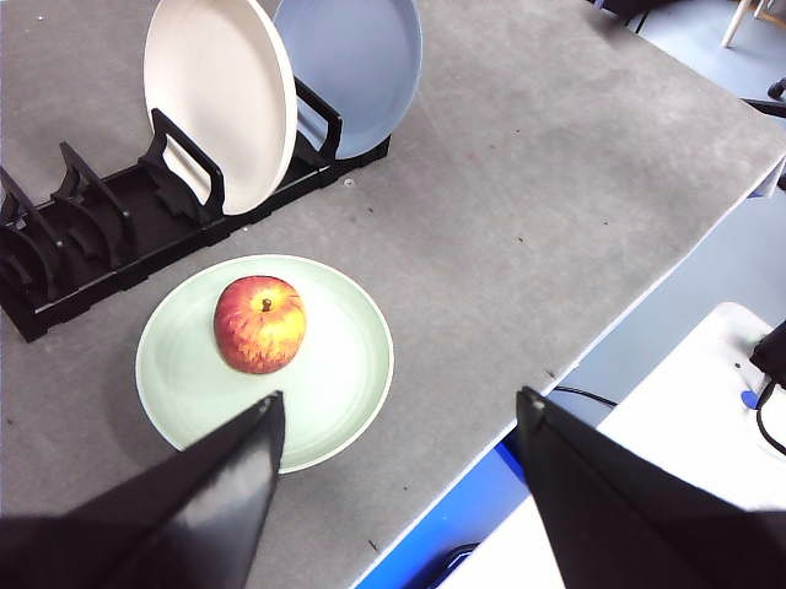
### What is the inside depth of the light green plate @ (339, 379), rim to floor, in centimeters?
2.0 centimetres

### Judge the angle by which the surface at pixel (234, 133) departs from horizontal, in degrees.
65 deg

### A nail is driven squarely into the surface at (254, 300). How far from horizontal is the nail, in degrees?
68 deg

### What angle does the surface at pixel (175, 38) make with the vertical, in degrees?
19 deg

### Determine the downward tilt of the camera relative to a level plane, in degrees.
55 deg

